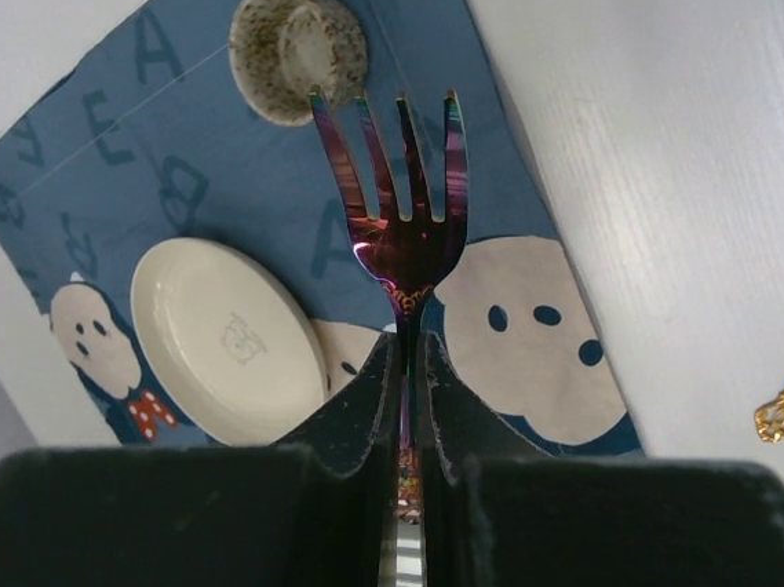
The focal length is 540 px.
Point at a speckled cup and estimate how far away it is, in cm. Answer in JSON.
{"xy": [296, 39], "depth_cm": 31.7}
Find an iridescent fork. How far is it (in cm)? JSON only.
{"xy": [407, 251], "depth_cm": 12.4}
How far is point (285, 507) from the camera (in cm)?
3.1
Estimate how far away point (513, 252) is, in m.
0.309
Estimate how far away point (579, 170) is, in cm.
27.9
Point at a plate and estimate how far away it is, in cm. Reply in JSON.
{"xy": [229, 345], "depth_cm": 45.6}
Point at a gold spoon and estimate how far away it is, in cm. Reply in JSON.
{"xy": [777, 418], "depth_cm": 28.0}
